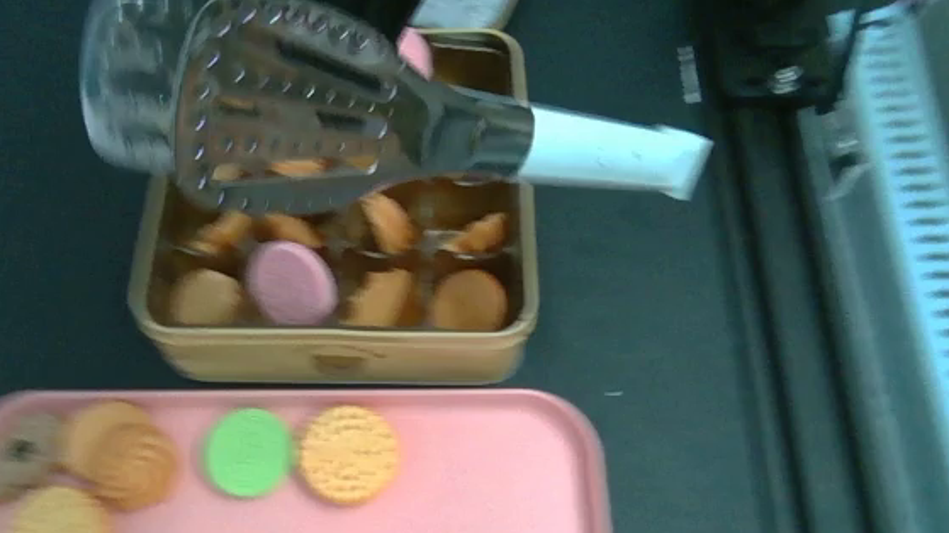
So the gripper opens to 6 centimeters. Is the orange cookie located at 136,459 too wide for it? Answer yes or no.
no
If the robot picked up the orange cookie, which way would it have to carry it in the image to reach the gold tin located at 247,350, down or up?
up
